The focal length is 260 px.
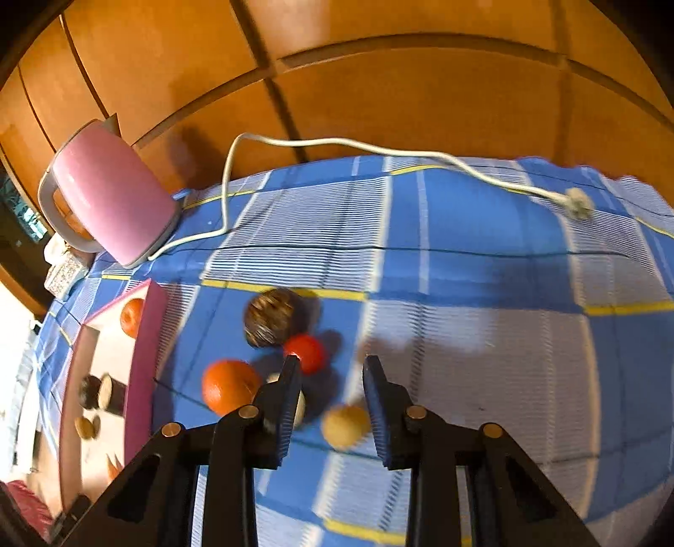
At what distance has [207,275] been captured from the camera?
24.4 centimetres

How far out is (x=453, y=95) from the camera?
215 mm

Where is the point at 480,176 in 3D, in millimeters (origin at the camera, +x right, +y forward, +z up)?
(157, 220, 123)

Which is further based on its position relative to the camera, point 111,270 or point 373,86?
point 111,270

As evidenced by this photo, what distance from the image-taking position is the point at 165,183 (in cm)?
43.0

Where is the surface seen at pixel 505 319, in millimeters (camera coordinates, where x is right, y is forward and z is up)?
(117, 146, -17)

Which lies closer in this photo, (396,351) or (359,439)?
(359,439)

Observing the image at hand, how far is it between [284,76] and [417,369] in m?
0.36

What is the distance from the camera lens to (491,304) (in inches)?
6.11

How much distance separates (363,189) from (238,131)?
0.23 metres

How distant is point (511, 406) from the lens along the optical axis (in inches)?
4.52

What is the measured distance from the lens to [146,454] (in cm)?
4.9

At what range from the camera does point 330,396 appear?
0.497ft

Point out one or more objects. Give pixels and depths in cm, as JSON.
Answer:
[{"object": "tan ball", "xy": [346, 426], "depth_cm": 12.0}]

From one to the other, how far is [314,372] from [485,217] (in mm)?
186

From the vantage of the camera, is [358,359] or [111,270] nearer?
[358,359]

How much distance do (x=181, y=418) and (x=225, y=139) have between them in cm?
38.7

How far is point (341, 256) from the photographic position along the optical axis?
0.704 feet
